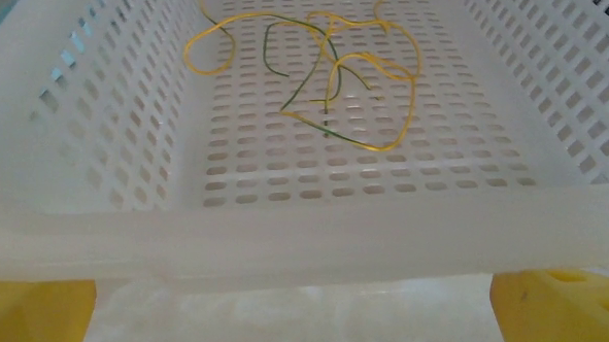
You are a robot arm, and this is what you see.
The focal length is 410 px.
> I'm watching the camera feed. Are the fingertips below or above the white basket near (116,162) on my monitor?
below
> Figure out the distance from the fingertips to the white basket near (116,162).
109mm
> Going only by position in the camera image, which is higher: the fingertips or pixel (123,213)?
pixel (123,213)
